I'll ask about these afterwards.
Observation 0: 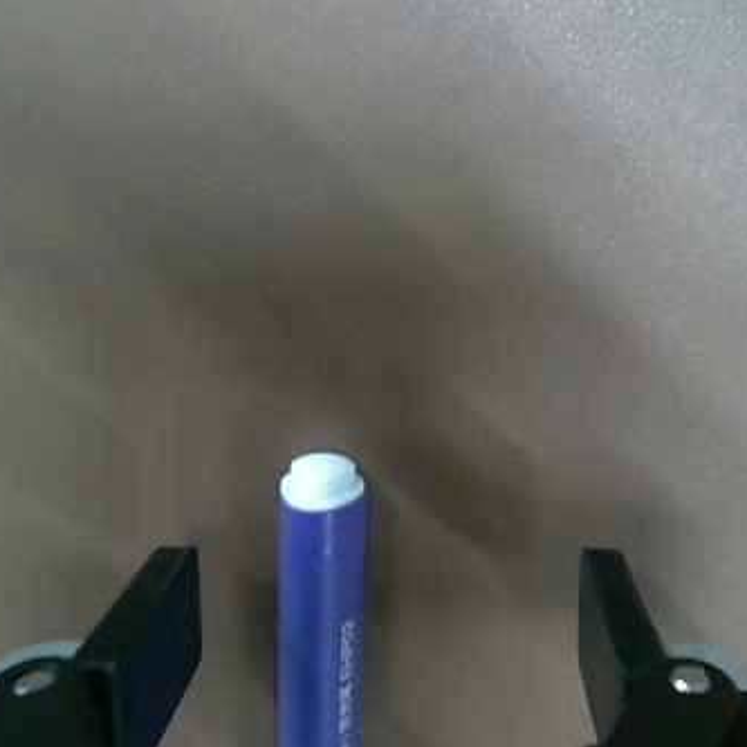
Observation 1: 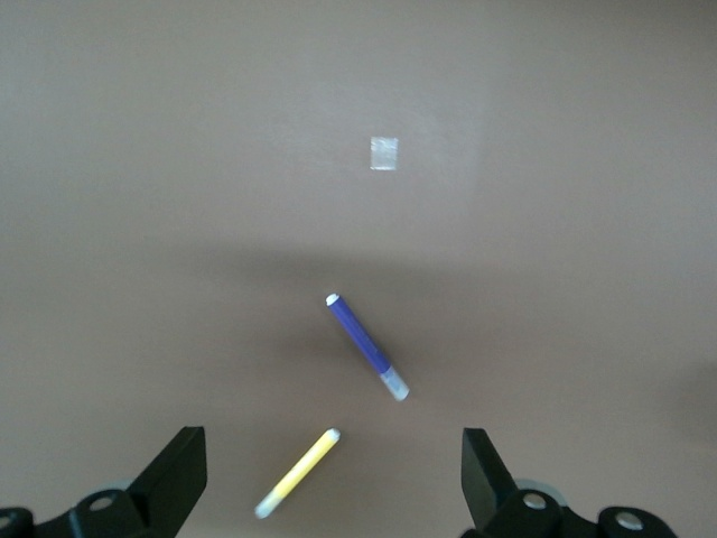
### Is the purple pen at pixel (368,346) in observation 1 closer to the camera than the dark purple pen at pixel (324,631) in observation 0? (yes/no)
no

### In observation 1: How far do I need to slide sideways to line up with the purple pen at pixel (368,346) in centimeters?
1.6 cm to the right

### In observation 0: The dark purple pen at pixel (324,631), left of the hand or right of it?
left

